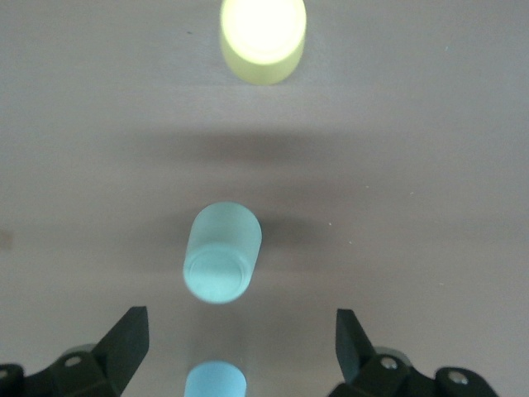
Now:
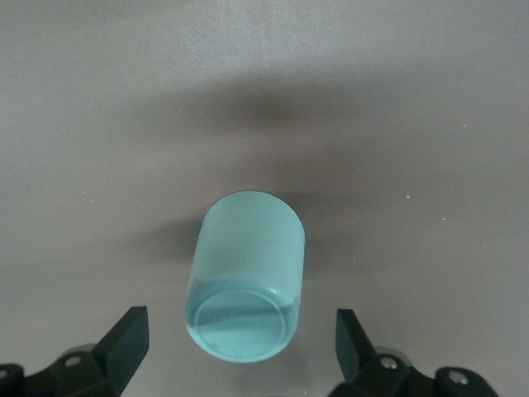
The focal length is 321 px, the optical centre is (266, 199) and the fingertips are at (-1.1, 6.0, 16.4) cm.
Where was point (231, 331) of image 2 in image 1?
[210, 277]
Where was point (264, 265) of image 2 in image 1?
[235, 241]
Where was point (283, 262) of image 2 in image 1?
[245, 243]
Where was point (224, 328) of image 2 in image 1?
[206, 275]
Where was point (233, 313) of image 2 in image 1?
[213, 267]
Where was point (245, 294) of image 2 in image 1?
[222, 255]
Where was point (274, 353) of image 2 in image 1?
[236, 296]
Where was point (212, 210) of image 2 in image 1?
[201, 212]
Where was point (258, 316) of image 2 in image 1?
[228, 270]
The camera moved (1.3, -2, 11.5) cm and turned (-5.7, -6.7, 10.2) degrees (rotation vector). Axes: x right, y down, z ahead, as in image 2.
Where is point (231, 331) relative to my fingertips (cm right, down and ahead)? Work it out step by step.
Same point in image 1: (210, 277)
Lens distortion: small
Corrected for the turn = (210, 277) rotated by (5.7, 6.7, -10.2) degrees = (260, 248)
Parallax in y = 248 − 331 = -83 px
Pixels from centre = 248 − 199 = 49 px
Depth = (focal length × move down − pixels from centre × move ahead) ÷ parallax = (321 × (-2) − 49 × 11.5) ÷ (-83) = (-642 − 563.5) ÷ (-83) = -1205.5 ÷ (-83) = 14.5 cm
Right of the camera = (x − centre x) × depth ÷ focal length = (231 − 266) × 14.5 ÷ 321 = -1.6 cm
Down from the camera = (y − centre y) × depth ÷ focal length = (331 − 199) × 14.5 ÷ 321 = 6.0 cm
Offset = (right, down, depth) − fingertips = (-1.6, 6.0, 14.5) − (-1.1, 6.0, 16.4) = (-0.5, 0.0, -1.9) cm
Between the fingers? yes
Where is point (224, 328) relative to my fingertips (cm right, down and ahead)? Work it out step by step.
Same point in image 1: (206, 275)
Lens distortion: small
Corrected for the turn = (206, 275) rotated by (5.7, 6.7, -10.2) degrees = (256, 247)
Parallax in y = 247 − 328 = -81 px
Pixels from centre = 247 − 199 = 48 px
Depth = (focal length × move down − pixels from centre × move ahead) ÷ parallax = (321 × (-2) − 48 × 11.5) ÷ (-81) = (-642 − 552) ÷ (-81) = -1194 ÷ (-81) = 14.7 cm
Right of the camera = (x − centre x) × depth ÷ focal length = (224 − 266) × 14.7 ÷ 321 = -1.9 cm
Down from the camera = (y − centre y) × depth ÷ focal length = (328 − 199) × 14.7 ÷ 321 = 5.9 cm
Offset = (right, down, depth) − fingertips = (-1.9, 5.9, 14.7) − (-1.1, 6.0, 16.4) = (-0.8, -0.1, -1.7) cm
Between the fingers? yes
